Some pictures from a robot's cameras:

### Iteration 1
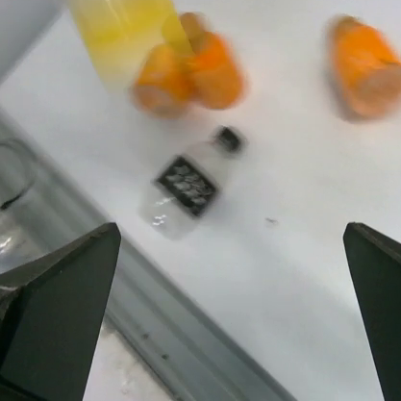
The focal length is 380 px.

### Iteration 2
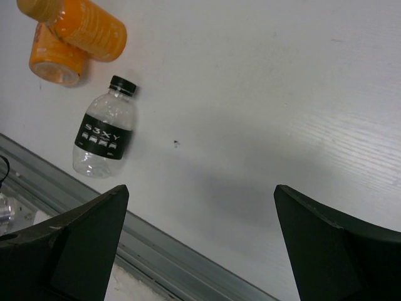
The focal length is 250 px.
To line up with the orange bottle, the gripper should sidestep left.
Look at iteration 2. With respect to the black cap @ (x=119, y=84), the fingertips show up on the right side of the frame.
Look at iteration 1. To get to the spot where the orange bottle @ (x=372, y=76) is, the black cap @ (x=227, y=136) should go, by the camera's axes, 5 inches to the right, 2 inches up and 2 inches back.
